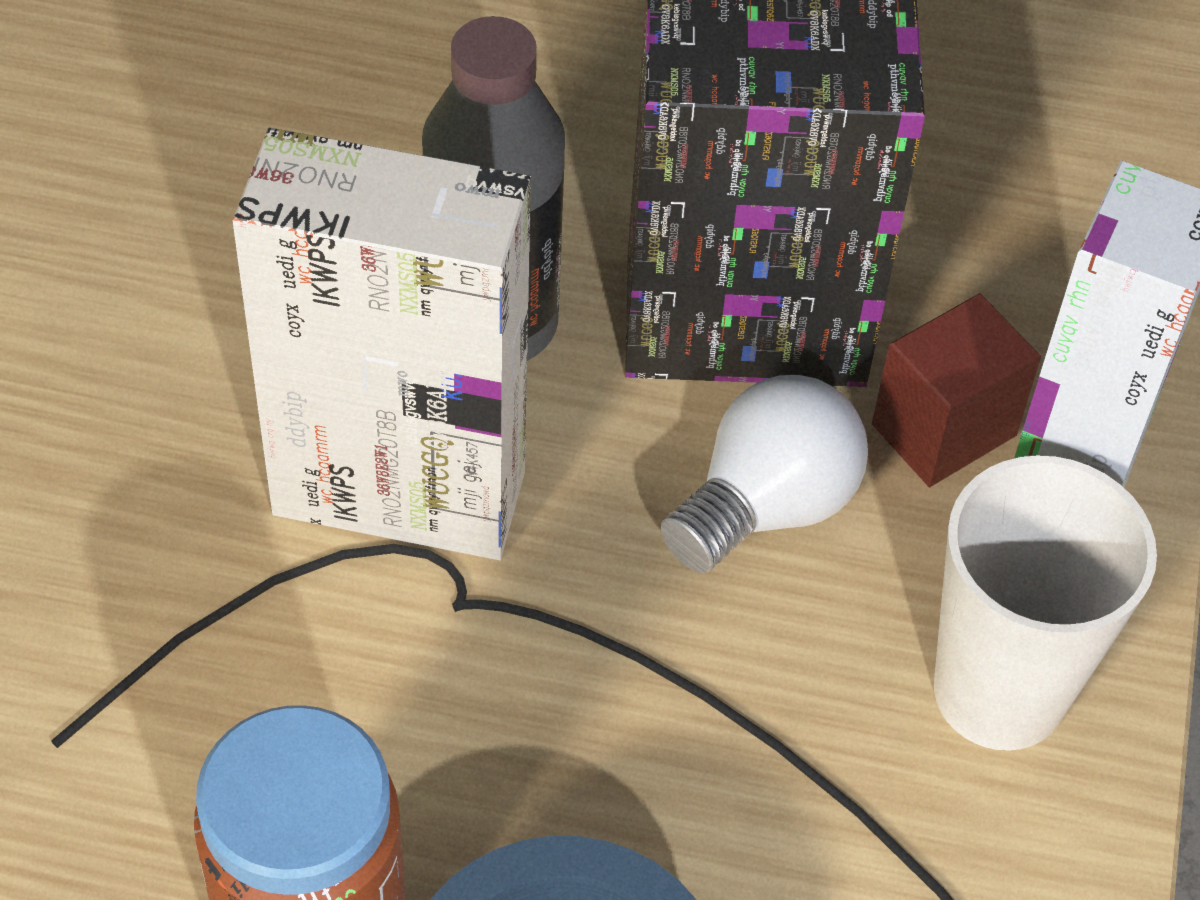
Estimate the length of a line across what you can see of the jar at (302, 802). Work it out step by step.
True size ~ 6.1 cm
Edges: (196, 802), (397, 802)
Apparent size = 397 - 196 = 201 px
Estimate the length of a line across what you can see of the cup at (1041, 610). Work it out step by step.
True size ~ 6.5 cm
Edges: (946, 547), (1105, 652)
Apparent size = sqrt((1105 - 946)**2 + (652 - 547)**2) = 191 px
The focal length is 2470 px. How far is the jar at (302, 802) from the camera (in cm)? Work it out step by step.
Depth = focal length * true size / apparent size = 2470 * 6.1 / 201 = 75.0 cm
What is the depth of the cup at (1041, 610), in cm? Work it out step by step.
Depth = focal length * true size / apparent size = 2470 * 6.5 / 191 = 84.1 cm
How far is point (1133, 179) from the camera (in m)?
0.789
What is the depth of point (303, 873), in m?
0.713
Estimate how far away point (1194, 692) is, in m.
1.822
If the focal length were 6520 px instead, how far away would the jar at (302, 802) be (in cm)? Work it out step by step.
Depth = focal length * true size / apparent size = 6520 * 6.1 / 201 = 197.9 cm
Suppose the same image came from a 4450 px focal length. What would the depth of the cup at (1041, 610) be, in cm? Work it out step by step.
Depth = focal length * true size / apparent size = 4450 * 6.5 / 191 = 151.4 cm
